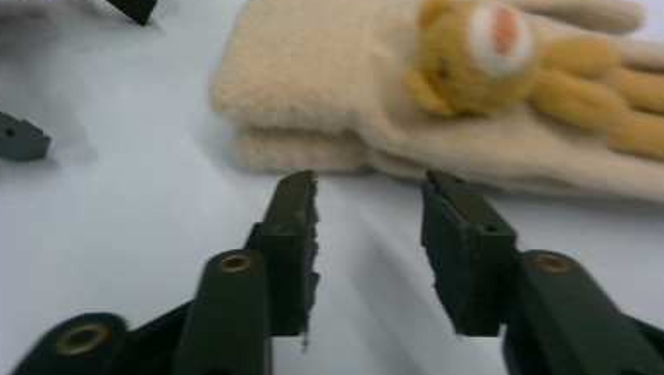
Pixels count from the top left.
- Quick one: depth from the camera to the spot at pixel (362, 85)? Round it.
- 5 inches
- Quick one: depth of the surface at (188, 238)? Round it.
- 6 inches
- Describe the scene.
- A small golden-brown toy bear lies on its side on top of a folded, fuzzy beige fabric item on a white surface. Two dark gripper jaws with brass-colored fittings reach in from the bottom, open and empty. Parts of other dark objects show at the left and top left.
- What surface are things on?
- They are on a smooth, plain white surface.
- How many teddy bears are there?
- Just one.
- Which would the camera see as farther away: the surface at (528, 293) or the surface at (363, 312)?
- the surface at (363, 312)
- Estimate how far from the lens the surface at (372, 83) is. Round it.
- 5 inches
